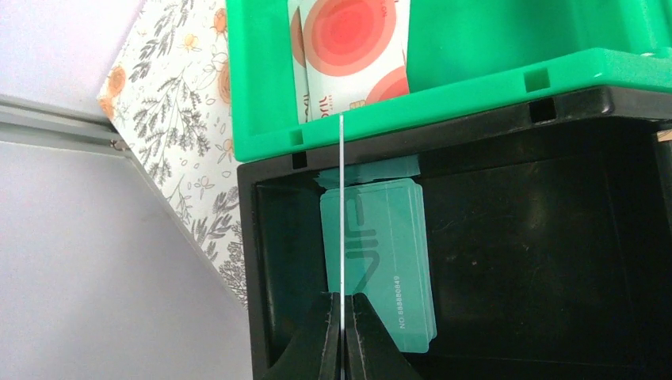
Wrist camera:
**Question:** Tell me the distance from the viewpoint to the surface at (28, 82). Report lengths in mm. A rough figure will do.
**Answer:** 306

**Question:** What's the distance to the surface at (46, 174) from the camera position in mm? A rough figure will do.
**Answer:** 291

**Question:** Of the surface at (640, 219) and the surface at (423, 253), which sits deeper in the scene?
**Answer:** surface at (423, 253)

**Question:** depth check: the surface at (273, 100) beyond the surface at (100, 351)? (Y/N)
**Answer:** N

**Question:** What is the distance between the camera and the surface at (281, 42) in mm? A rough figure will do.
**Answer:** 191

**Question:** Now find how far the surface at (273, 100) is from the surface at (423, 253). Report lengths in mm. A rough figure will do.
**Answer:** 112

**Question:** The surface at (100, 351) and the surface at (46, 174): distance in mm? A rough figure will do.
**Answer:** 174

